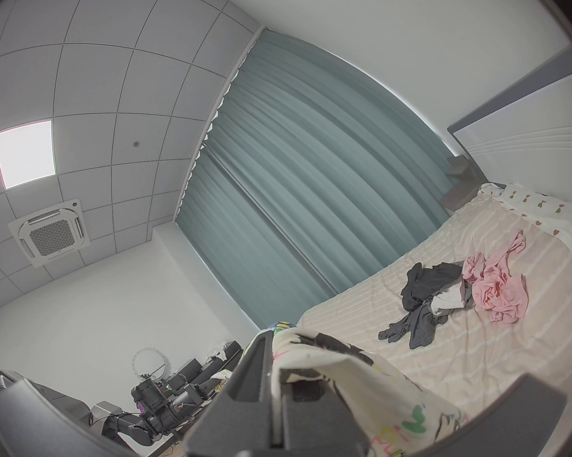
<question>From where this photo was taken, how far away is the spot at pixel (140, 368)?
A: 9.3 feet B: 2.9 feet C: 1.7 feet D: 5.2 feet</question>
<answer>D: 5.2 feet</answer>
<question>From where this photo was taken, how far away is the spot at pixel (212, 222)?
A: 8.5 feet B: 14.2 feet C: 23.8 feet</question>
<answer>A: 8.5 feet</answer>
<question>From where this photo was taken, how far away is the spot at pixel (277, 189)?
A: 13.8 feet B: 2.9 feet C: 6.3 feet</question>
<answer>C: 6.3 feet</answer>
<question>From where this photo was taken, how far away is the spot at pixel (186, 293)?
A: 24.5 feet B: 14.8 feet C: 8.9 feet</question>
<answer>C: 8.9 feet</answer>
